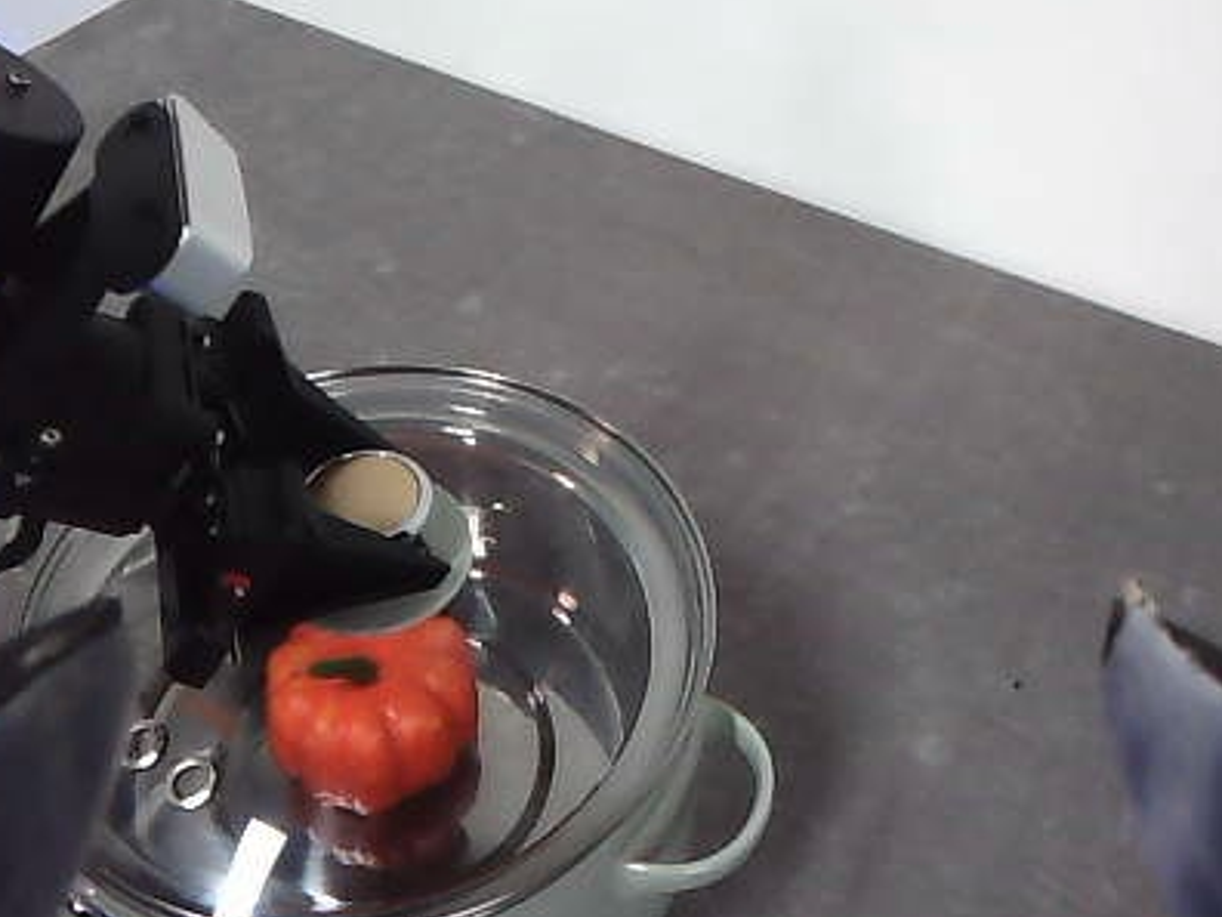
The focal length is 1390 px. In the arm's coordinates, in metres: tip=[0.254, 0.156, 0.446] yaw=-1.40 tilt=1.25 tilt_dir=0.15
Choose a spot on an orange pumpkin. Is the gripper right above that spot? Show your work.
Orange pumpkin: at (371, 705)
Where the gripper would land: below the picture
Error right in the picture ≈ -0.065 m
Error up in the picture ≈ 0.219 m
Picture right, in the arm's axes = (cos(yaw), sin(yaw)) = (cos(-1.40), sin(-1.40)) = (0.170, -0.985)
Picture up, in the arm's axes = (-sin(yaw), cos(yaw)) = (0.985, 0.170)
Move = error right × picture right + error up × picture up = -0.065 × (0.170, -0.985) + 0.219 × (0.985, 0.170) = (0.205, 0.101) m
Target = tip + move = (0.254, 0.156) + (0.205, 0.101) = (0.459, 0.257) m
Distance to move = √(0.205² + 0.101²) = 0.229 m
Lined up (within 0.02 m)? 0.229 ≥ 0.02, so no
